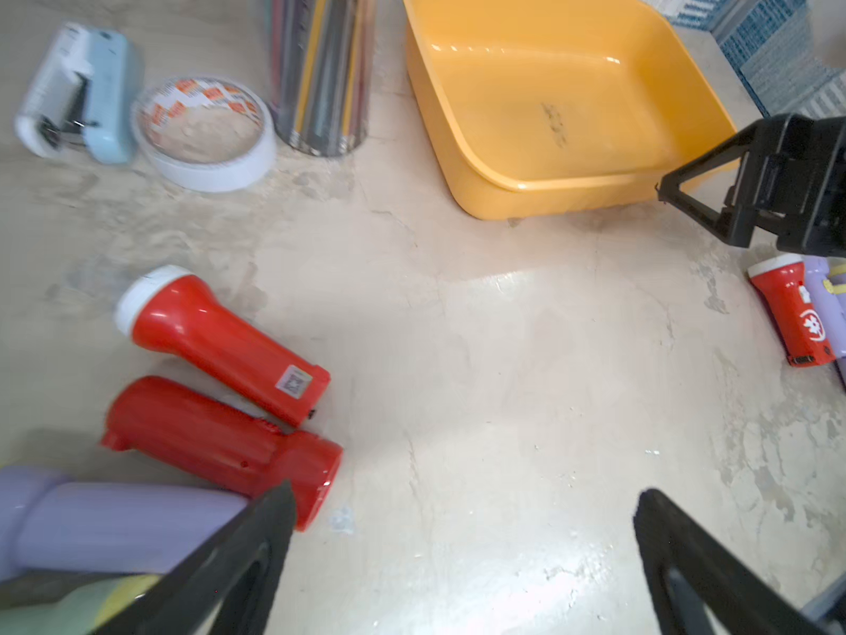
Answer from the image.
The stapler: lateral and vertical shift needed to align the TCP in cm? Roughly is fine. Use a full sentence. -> You point straight at the stapler after moving 28 cm left and 11 cm up.
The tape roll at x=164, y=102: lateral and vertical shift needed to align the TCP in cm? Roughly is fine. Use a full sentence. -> You point straight at the tape roll after moving 24 cm left and 10 cm up.
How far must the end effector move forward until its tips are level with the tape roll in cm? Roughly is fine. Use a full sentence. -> Moving straight along its axis, the tool tip reaches the level of the tape roll after 25 cm.
